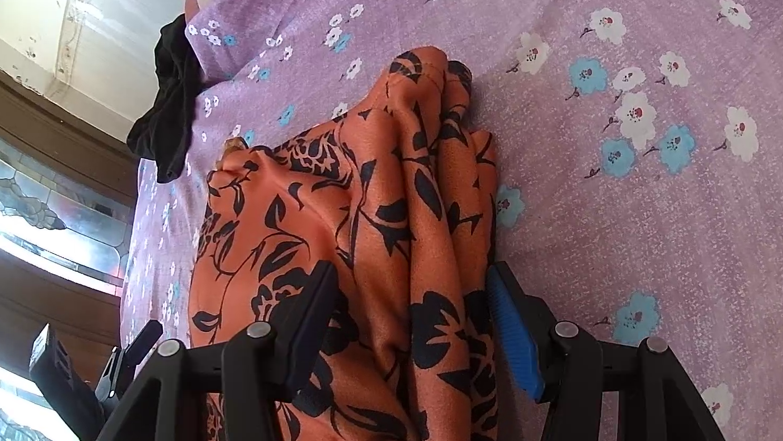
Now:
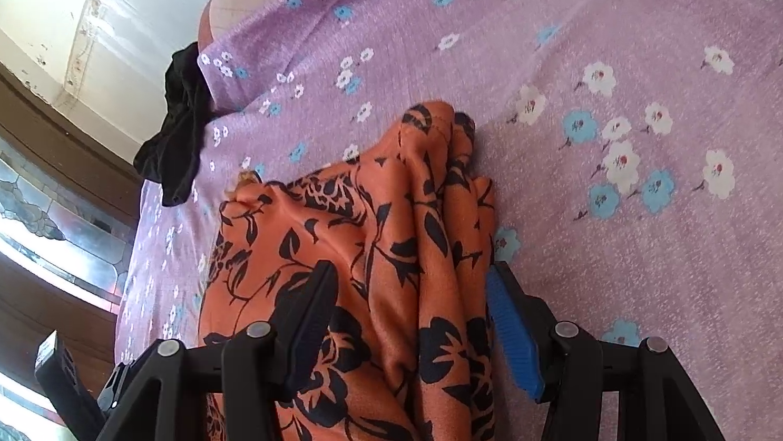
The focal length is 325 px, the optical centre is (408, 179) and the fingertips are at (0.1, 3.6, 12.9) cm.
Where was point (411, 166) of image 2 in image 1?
[399, 118]
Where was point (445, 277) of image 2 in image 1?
[439, 244]
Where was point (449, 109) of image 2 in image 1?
[441, 56]
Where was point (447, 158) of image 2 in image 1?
[440, 109]
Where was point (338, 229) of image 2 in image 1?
[322, 192]
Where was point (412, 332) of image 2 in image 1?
[403, 307]
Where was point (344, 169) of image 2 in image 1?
[330, 127]
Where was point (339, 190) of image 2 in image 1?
[324, 150]
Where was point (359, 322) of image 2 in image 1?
[345, 296]
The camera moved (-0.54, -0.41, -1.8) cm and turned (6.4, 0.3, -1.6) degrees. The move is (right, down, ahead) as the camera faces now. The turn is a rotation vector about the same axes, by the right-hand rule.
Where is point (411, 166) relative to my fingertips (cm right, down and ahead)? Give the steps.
Same point in image 1: (399, 118)
Lens distortion: small
Without the rotation = (399, 118) rotated by (-6.4, -0.3, 1.6) degrees = (399, 155)
Disparity in x = 399 − 411 = -12 px
Pixels from centre = 399 − 408 = -9 px
Depth = (focal length × move right − pixels from centre × move ahead) / disparity = (325 × (-0.54) − (-9) × (-1.8)) / (-12) = (-175.5 − 16.2) / (-12) = -191.7 / (-12) = 16.0 cm
Right of the camera = (x − centre x) × depth / focal length = (411 − 408) × 16.0 / 325 = 0.1 cm
Down from the camera = (y − centre y) × depth / focal length = (166 − 179) × 16.0 / 325 = -0.6 cm
Offset = (right, down, depth) − fingertips = (0.1, -0.6, 16.0) − (0.1, 3.6, 12.9) = (0.0, -4.2, 3.1) cm
If I closed now, would that point be between the fingertips? no
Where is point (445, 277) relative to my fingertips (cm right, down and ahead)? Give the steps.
Same point in image 1: (439, 244)
Lens distortion: small
Without the rotation = (439, 244) rotated by (-6.4, -0.3, 1.6) degrees = (436, 284)
Disparity in x = 436 − 445 = -9 px, too small to triangulate
Depth ≈ 12.9 cm
Right of the camera = (x − centre x) × depth / focal length = (445 − 408) × 12.9 / 325 = 1.5 cm
Down from the camera = (y − centre y) × depth / focal length = (277 − 179) × 12.9 / 325 = 3.9 cm
Offset = (right, down, depth) − fingertips = (1.5, 3.9, 12.9) − (0.1, 3.6, 12.9) = (1.4, 0.3, 0.0) cm
If I closed now, would that point be between the fingertips? yes
